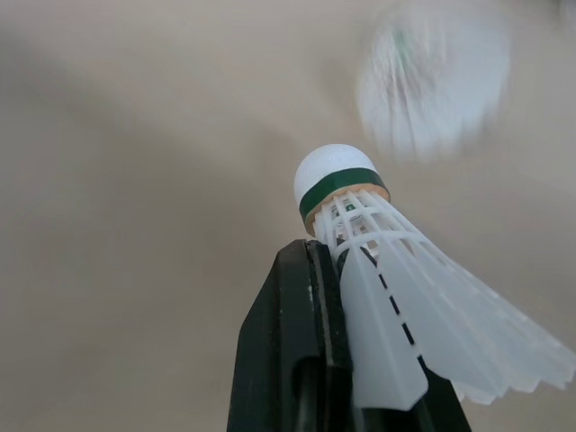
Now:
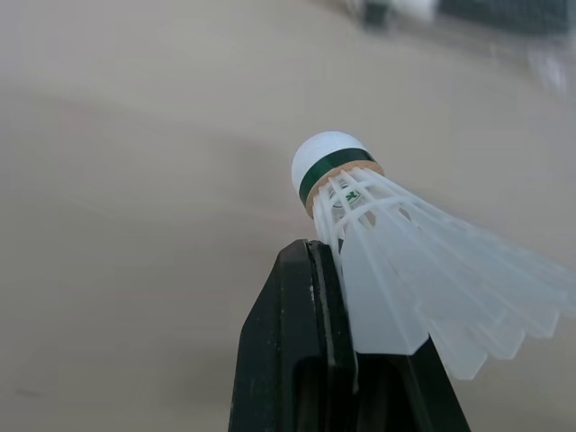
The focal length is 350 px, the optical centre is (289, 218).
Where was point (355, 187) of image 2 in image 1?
moved
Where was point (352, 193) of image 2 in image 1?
moved
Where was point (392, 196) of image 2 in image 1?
moved
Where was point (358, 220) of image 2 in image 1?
moved
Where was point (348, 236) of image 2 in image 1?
moved
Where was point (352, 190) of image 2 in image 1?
moved
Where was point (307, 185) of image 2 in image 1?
on the gripper
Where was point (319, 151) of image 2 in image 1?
moved
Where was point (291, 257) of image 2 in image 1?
on the gripper
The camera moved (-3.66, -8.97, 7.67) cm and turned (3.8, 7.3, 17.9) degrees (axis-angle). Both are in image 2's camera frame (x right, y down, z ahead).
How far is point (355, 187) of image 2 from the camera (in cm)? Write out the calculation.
Same point in image 1: it moved, so can't triangulate
Estimated depth ≈ 9.3 cm
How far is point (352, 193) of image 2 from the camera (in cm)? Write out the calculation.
Same point in image 1: it moved, so can't triangulate
Estimated depth ≈ 9.1 cm
